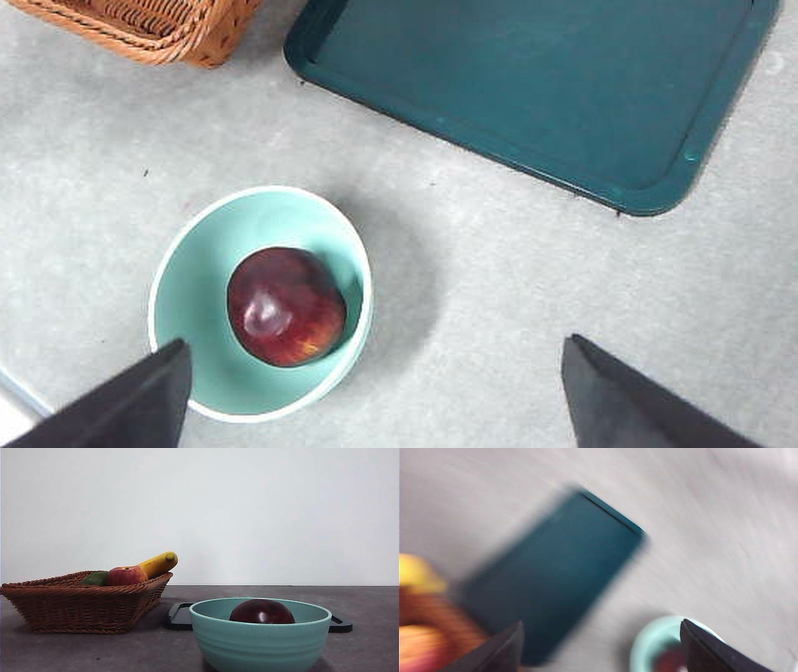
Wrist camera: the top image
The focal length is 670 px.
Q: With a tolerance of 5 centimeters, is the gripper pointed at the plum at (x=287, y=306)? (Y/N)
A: N
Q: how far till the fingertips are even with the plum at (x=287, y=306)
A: 182 millimeters or so.
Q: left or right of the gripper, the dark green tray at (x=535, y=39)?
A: Pretty sure it's right.
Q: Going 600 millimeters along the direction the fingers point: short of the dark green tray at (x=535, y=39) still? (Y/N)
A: N
